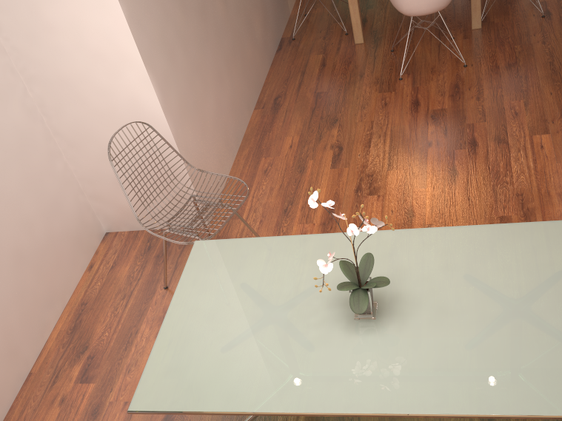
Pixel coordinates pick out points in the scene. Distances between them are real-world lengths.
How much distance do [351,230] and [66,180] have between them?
2308mm

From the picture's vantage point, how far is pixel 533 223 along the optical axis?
2647 mm

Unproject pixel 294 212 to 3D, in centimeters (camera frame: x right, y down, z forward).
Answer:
(8, 2, 400)

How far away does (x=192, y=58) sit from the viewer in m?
4.05

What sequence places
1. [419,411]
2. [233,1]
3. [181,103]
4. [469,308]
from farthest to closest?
1. [233,1]
2. [181,103]
3. [469,308]
4. [419,411]

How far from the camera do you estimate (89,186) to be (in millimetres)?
4051

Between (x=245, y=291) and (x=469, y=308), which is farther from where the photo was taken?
(x=245, y=291)

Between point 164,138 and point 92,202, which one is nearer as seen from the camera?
point 164,138

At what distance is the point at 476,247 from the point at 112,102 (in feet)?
6.89

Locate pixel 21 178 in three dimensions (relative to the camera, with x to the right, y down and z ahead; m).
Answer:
(-1.37, -0.16, 3.55)

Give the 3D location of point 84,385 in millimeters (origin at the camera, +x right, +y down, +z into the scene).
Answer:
(-990, 886, 3284)

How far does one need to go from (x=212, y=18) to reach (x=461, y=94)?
5.81ft

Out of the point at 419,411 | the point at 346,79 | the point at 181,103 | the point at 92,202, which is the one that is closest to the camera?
the point at 419,411

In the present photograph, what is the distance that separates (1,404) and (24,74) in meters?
1.72

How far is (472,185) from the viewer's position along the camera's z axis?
150 inches

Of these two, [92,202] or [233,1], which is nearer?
[92,202]

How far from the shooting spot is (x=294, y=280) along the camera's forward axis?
8.90ft

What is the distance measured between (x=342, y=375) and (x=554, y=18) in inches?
159

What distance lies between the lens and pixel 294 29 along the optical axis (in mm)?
5889

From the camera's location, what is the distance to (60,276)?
3782mm

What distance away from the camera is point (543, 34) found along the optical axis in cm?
500

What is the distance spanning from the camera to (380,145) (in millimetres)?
4344

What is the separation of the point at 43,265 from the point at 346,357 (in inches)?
80.4
